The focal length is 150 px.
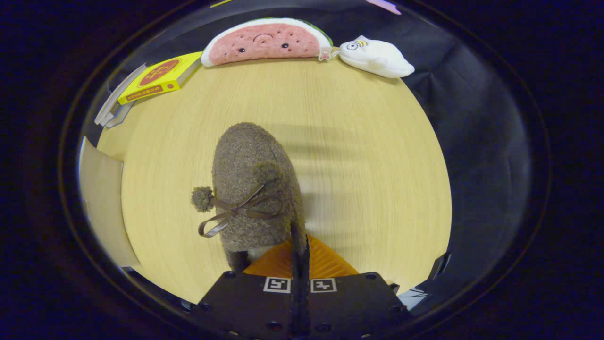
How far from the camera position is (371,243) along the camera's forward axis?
18.3 centimetres

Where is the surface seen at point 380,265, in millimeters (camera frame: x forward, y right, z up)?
(174, 116, -167)

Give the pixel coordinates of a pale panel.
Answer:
(102, 203)

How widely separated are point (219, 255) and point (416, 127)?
1.530 ft

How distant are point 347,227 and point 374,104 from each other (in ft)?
0.907

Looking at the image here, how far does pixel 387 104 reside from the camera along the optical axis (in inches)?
10.98

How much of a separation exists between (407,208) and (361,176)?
0.110 m

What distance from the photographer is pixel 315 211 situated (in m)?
0.183

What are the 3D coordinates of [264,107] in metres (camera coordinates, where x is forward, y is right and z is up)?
(0.214, -0.067, 0.118)

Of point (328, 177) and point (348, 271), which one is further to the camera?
point (328, 177)

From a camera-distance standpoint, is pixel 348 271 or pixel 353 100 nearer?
pixel 348 271

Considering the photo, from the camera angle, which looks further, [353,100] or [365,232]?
[353,100]

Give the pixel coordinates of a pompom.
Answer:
(203, 199)

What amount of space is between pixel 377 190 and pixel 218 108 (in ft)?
0.965

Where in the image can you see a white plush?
(375, 59)

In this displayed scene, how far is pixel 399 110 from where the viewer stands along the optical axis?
0.282 meters

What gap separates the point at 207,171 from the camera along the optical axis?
0.562 feet

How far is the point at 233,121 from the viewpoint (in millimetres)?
197

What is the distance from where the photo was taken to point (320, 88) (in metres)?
0.250

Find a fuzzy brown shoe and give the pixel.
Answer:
[252, 184]

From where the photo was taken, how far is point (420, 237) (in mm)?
197

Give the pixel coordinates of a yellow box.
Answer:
(158, 78)

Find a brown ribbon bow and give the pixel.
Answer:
[236,210]
